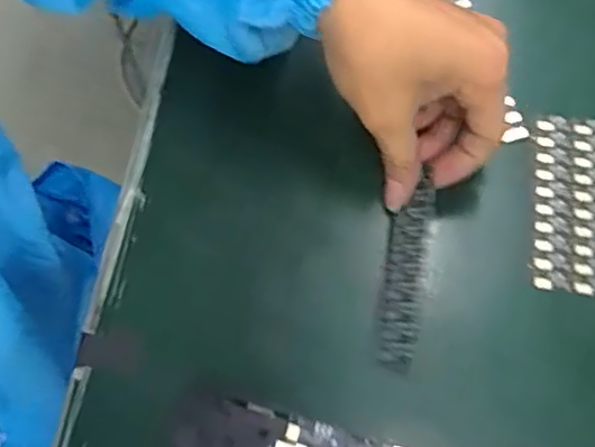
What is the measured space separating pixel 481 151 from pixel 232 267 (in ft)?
0.45

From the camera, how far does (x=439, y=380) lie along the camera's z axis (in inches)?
12.31

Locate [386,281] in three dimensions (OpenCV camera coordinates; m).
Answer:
(0.045, 0.029, 0.332)

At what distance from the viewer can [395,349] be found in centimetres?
31.6

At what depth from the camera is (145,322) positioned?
33.4 centimetres

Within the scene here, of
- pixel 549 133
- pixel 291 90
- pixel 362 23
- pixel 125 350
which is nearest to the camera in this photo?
pixel 362 23

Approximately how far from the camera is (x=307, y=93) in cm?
40.1

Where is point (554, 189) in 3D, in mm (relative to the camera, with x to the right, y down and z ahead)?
(135, -18, 350)

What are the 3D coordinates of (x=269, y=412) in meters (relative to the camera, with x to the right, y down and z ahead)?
(-0.012, 0.083, 0.291)

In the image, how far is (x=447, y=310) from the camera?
32.5 centimetres

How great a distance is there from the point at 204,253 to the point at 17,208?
10.3cm

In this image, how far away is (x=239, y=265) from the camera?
34.8 cm

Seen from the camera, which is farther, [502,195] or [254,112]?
[254,112]

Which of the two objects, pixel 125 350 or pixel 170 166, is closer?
pixel 125 350

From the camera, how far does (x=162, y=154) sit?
0.37 m

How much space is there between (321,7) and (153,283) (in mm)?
161

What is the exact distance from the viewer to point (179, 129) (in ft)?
1.26

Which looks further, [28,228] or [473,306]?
[28,228]

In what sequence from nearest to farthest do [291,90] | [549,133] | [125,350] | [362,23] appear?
[362,23] < [125,350] < [549,133] < [291,90]

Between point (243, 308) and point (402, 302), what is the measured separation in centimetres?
8.0

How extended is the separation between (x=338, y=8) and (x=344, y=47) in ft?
0.06

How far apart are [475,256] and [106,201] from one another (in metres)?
0.31

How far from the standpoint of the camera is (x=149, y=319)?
1.097 feet
